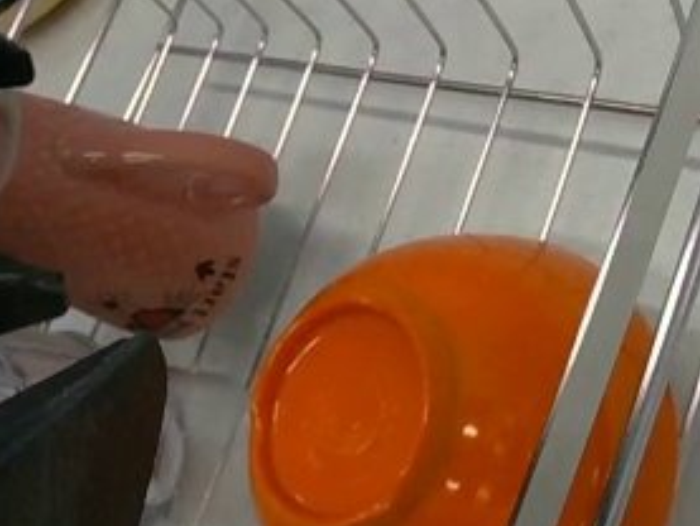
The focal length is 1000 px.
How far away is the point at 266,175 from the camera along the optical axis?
0.316 meters

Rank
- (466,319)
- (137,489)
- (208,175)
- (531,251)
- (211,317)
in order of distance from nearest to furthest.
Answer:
(137,489) → (466,319) → (531,251) → (208,175) → (211,317)

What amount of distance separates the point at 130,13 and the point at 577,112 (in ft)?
0.911

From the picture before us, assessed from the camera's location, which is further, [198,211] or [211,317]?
[211,317]

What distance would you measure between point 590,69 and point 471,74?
0.047m

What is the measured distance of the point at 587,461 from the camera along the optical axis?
0.205m

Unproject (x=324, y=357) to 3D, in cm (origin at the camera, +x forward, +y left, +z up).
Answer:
(23.8, 0.5, -2.2)

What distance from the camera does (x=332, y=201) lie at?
0.368m

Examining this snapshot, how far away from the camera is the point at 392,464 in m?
0.214

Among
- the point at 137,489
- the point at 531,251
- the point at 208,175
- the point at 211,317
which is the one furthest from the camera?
the point at 211,317

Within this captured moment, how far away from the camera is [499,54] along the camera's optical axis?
13.32 inches

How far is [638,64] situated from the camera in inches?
11.79

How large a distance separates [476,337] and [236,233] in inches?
5.46

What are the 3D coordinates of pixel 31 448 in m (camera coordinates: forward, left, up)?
(0.109, 0.033, -0.019)

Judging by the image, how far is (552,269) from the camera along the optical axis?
238 mm

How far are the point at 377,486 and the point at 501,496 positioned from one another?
27 mm

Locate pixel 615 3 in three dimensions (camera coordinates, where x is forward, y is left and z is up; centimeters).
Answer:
(31.3, -8.6, 8.4)

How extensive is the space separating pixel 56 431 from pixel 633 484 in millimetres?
129

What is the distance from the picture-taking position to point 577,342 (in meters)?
0.163

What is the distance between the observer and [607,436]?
0.686 ft

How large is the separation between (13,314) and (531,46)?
183 mm

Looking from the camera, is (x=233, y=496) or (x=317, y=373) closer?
(x=317, y=373)

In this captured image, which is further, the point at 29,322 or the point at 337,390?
the point at 29,322
